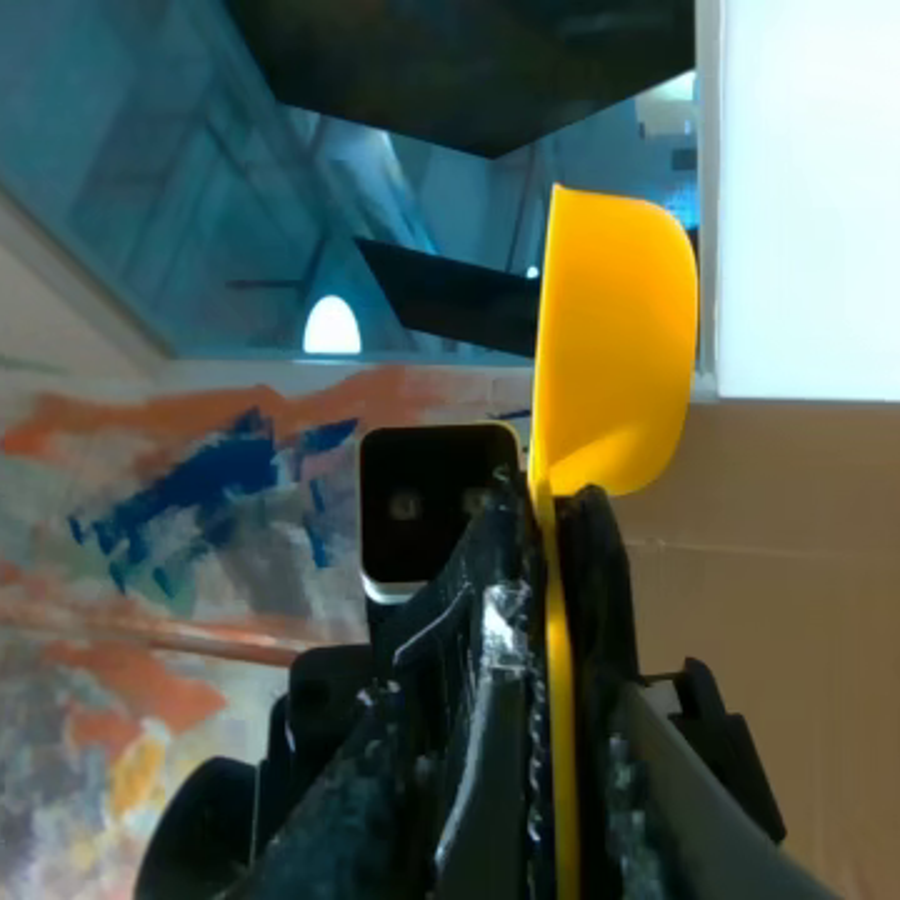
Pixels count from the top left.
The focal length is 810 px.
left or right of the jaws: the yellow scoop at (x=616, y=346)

right

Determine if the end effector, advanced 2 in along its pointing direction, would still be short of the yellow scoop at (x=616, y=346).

no

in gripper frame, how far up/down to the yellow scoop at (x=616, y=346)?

up by 1.5 in

